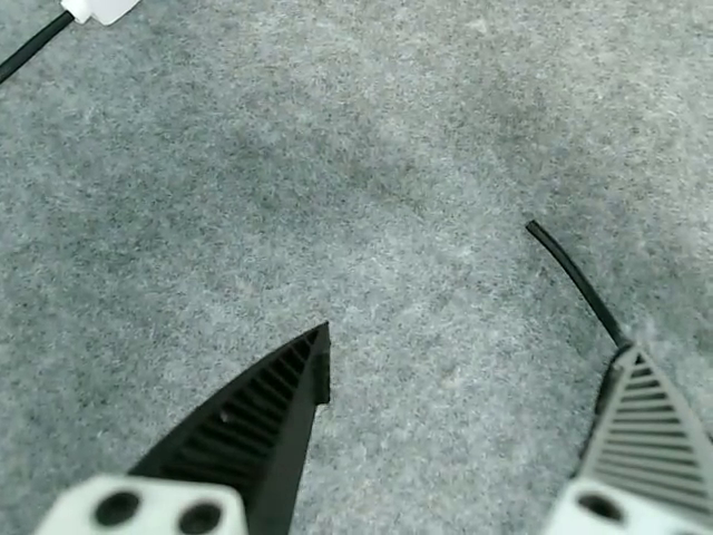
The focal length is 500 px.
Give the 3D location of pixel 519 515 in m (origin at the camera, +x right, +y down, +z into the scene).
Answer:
(0.064, 0.096, 0.198)

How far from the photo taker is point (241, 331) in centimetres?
20.5

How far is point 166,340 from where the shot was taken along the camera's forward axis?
20.2 cm

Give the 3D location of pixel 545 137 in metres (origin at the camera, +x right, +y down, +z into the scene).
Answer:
(0.087, -0.061, 0.233)

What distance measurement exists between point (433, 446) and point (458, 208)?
0.330ft

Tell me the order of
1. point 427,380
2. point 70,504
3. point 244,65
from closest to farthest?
1. point 70,504
2. point 427,380
3. point 244,65

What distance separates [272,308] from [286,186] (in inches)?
2.11

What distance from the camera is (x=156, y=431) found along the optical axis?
19.5 centimetres

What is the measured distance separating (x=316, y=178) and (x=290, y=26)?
0.252 feet

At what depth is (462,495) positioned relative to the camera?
0.198 m

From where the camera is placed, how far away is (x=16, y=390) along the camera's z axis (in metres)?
0.194

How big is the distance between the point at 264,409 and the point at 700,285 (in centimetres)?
21.2

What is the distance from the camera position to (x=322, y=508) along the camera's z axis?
0.633 ft

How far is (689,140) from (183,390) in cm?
25.3

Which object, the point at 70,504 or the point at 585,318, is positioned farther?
the point at 585,318

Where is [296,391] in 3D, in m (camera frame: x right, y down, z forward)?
(-0.012, 0.026, 0.105)

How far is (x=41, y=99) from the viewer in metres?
0.220

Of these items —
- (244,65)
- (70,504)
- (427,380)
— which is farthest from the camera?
(244,65)

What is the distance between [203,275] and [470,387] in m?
0.119

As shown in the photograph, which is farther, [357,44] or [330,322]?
[357,44]

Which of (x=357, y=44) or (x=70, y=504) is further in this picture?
(x=357, y=44)

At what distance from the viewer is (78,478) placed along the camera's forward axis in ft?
0.621

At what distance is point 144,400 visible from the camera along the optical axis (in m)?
0.197
